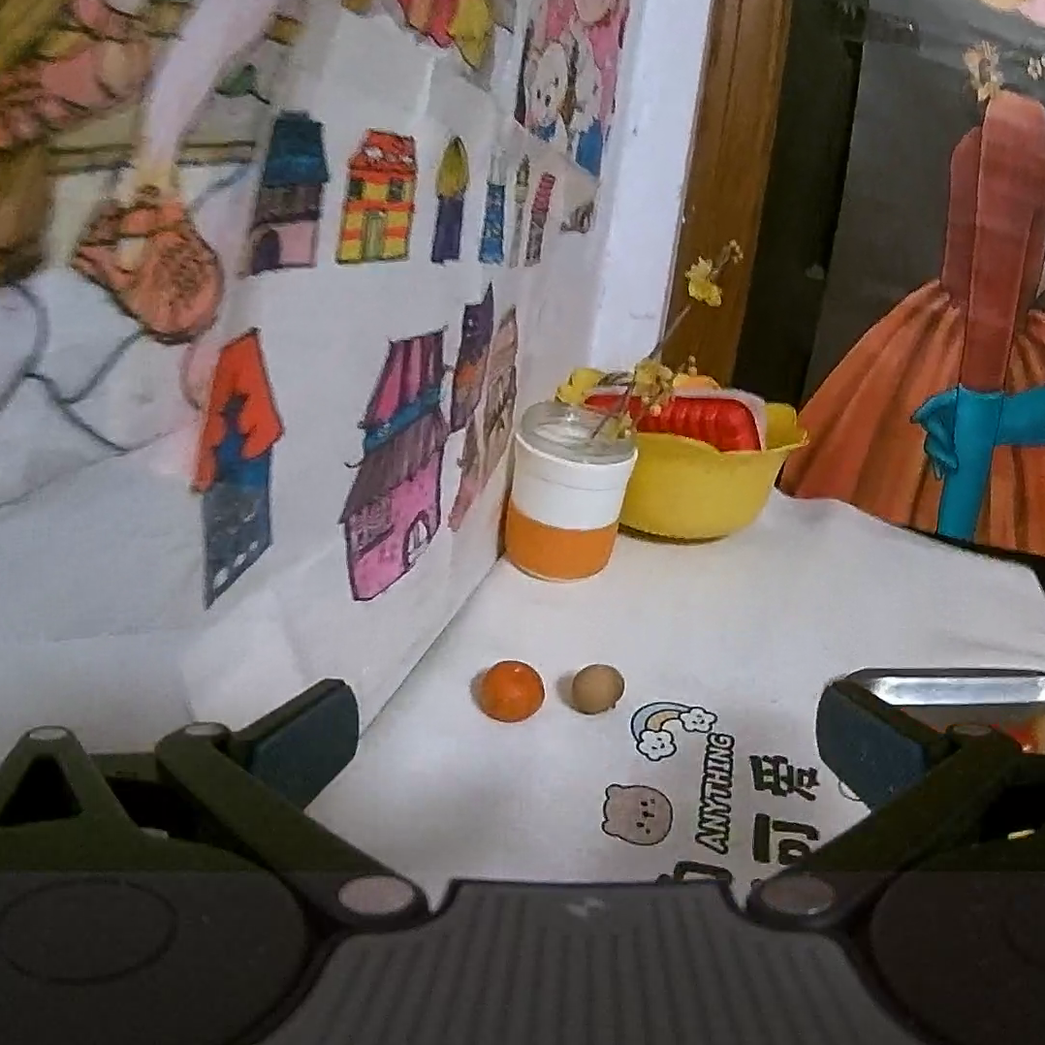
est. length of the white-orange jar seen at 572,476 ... 4.7 inches
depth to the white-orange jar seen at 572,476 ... 18.2 inches
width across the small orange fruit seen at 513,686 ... 1.3 inches
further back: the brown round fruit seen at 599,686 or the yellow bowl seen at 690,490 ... The yellow bowl
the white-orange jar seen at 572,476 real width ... 2.9 inches
